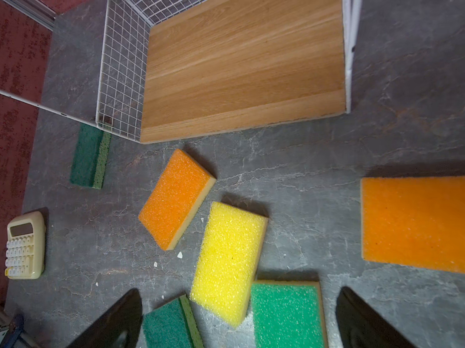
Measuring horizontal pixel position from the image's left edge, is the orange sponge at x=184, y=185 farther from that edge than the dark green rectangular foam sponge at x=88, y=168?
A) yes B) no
A
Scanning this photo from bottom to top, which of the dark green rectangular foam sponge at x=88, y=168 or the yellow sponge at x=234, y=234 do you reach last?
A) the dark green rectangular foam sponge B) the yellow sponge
A
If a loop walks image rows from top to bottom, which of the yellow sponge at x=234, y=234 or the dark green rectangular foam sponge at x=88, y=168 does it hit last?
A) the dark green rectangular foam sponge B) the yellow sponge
B
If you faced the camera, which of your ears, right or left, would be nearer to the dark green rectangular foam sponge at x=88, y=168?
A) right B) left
A
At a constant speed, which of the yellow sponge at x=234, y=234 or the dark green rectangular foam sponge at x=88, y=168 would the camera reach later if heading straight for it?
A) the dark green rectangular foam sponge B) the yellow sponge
A
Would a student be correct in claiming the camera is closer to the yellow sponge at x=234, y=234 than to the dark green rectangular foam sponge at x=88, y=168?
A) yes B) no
A
